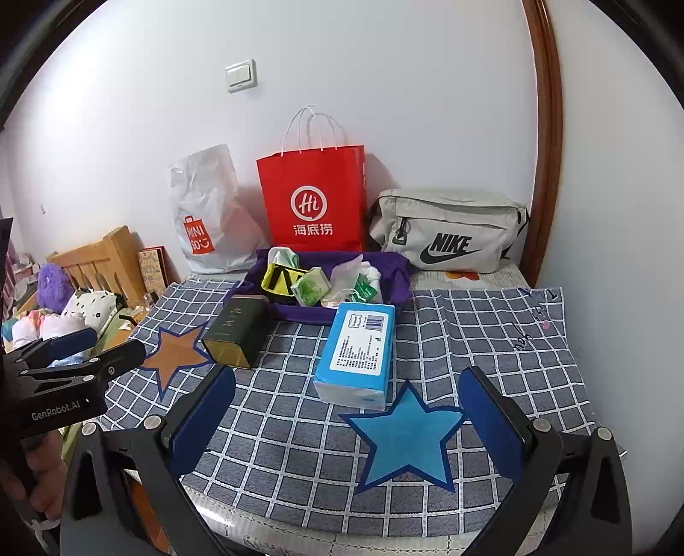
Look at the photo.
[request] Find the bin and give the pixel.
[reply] column 398, row 267
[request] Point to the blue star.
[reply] column 406, row 432
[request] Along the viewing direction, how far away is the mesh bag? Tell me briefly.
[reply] This photo doesn't show any mesh bag.
